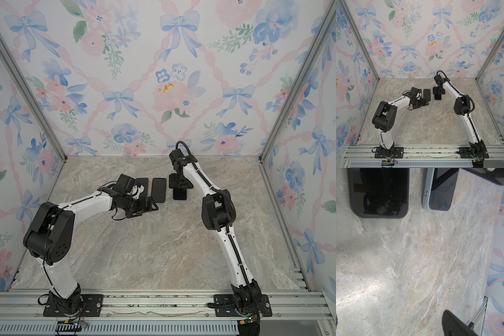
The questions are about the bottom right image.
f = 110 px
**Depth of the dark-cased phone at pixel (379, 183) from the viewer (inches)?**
4.3

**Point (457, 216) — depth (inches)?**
11.0

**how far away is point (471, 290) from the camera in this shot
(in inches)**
18.2

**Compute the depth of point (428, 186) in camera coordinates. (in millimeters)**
174

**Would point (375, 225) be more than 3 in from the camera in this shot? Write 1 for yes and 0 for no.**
1

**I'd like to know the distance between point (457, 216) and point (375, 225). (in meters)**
0.210

